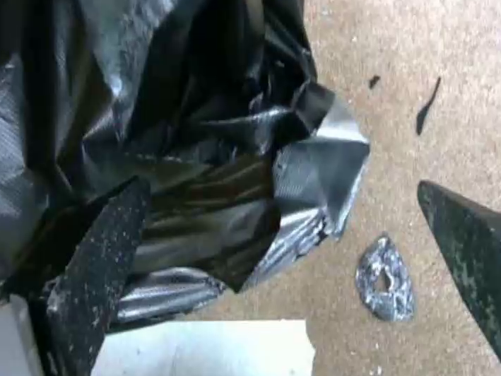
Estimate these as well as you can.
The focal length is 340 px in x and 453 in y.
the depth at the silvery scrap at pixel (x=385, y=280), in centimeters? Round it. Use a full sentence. In camera coordinates, the silvery scrap at pixel (x=385, y=280) has a depth of 37 centimeters.
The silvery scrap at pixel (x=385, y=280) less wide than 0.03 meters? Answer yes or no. no
